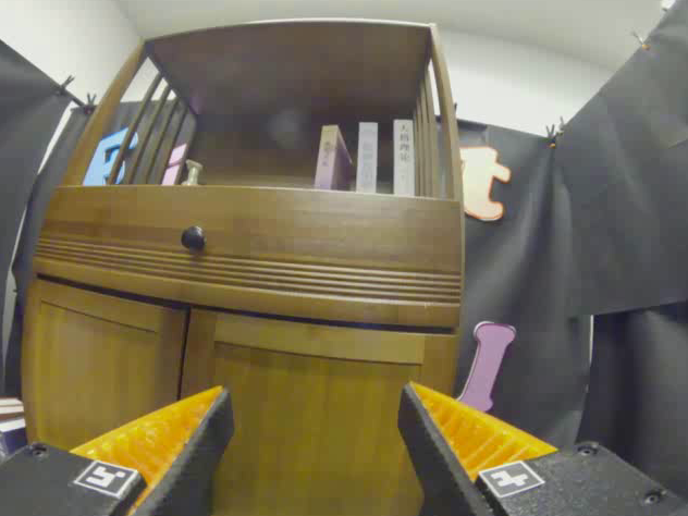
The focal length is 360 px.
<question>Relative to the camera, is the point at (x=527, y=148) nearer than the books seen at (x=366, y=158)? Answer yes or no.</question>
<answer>No</answer>
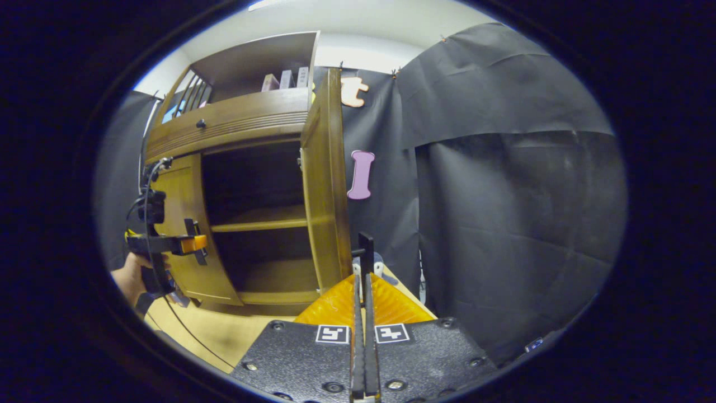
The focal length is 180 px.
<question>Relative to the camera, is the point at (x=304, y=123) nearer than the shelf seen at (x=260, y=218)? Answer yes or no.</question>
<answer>Yes</answer>
